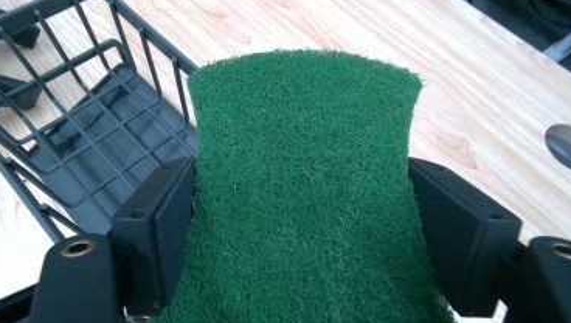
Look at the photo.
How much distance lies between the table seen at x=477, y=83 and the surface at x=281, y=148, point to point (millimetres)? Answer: 307 millimetres.
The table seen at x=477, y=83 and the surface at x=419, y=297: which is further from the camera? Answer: The table seen at x=477, y=83.
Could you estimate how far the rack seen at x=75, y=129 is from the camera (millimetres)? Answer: 217 millimetres.
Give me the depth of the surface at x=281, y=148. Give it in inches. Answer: 3 inches.
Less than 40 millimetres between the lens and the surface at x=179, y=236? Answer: No.
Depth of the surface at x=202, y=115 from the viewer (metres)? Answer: 0.09 metres.
